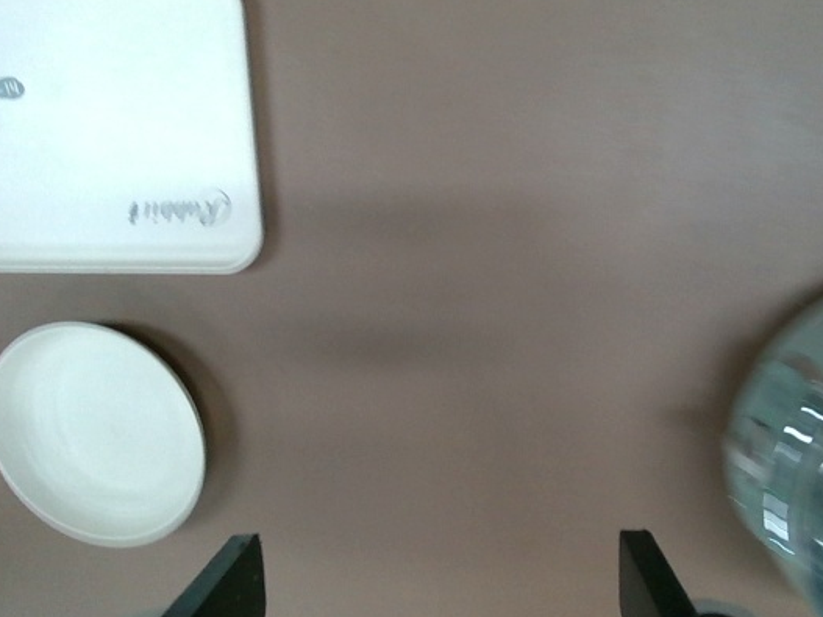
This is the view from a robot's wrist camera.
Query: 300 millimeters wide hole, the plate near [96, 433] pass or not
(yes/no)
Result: yes
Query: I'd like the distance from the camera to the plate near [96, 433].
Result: It's roughly 52.1 centimeters from the lens.
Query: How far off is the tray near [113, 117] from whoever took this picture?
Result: Depth: 44.7 centimeters.
